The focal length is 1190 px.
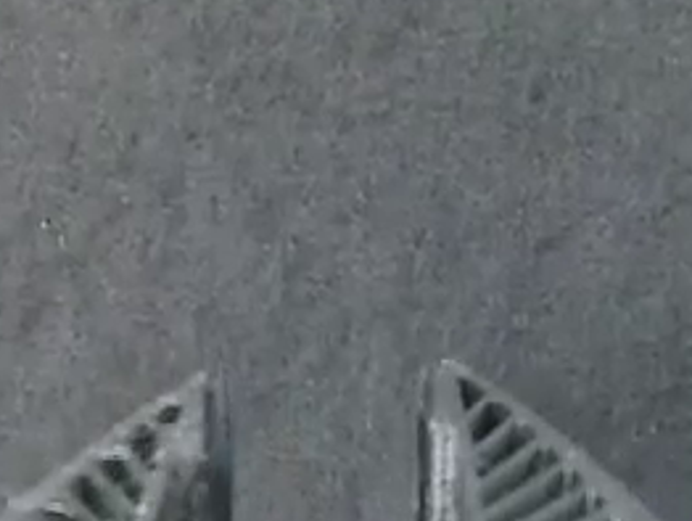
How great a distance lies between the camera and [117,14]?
22.1cm

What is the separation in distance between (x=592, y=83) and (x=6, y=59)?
0.348 feet

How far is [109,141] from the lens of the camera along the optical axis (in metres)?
0.212

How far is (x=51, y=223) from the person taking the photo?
206 mm

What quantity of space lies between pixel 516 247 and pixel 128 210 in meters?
0.067

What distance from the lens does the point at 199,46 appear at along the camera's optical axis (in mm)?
218

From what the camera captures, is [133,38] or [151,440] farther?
[133,38]

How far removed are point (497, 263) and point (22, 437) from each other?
3.26 inches

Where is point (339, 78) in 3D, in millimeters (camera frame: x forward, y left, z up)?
(214, 1, 33)

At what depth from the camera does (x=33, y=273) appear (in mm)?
203

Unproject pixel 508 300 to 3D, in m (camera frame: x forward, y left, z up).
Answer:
(0.197, -0.027, -0.007)

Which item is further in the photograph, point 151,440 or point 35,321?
point 35,321

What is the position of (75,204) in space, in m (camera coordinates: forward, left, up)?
(0.207, 0.047, 0.010)

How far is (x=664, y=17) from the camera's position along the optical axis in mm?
215

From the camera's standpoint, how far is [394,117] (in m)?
0.210

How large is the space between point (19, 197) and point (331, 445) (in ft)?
0.231

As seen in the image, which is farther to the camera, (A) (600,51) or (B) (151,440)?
(A) (600,51)

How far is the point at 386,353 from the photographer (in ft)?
0.638

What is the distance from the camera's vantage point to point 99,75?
21.7 centimetres

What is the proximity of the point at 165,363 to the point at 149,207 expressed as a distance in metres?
0.028
